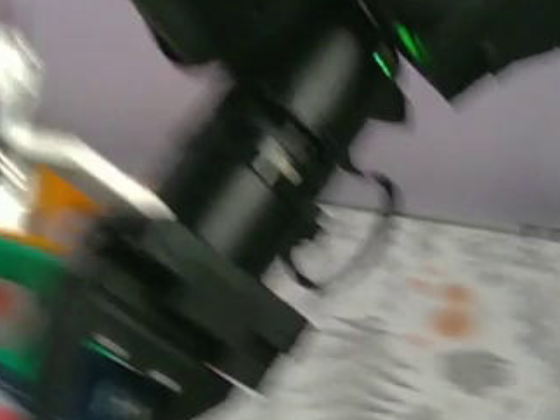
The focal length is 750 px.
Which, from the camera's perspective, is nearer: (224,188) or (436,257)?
(224,188)

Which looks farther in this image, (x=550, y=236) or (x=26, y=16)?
(x=26, y=16)

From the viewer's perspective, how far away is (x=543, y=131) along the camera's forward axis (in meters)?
0.800

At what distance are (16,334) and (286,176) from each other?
45.7cm

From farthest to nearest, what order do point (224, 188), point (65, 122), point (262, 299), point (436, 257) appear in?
point (65, 122) → point (436, 257) → point (224, 188) → point (262, 299)

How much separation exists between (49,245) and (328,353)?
0.259 metres

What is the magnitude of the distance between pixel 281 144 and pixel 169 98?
67.7 centimetres

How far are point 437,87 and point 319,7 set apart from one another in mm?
48

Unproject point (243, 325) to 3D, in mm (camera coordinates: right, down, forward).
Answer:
(-11, 35, 228)

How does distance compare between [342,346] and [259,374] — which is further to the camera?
[342,346]

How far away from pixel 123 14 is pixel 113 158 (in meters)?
0.199

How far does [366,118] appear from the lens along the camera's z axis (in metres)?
0.271

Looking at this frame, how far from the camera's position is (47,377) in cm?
23.3

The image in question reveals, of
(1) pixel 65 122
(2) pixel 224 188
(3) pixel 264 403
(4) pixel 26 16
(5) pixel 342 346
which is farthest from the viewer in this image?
(1) pixel 65 122

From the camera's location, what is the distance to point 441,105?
817 mm

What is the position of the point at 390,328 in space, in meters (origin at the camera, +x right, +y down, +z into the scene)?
(0.103, 0.110, 0.683)

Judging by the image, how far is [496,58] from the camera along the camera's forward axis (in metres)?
0.251

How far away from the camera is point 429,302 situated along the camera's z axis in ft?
2.328

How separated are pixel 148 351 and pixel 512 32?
155mm

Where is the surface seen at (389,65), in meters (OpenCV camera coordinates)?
(0.039, -0.051, 0.269)

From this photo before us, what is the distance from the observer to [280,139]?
0.255 m

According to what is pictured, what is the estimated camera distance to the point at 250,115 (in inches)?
10.10

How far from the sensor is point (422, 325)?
0.687 metres
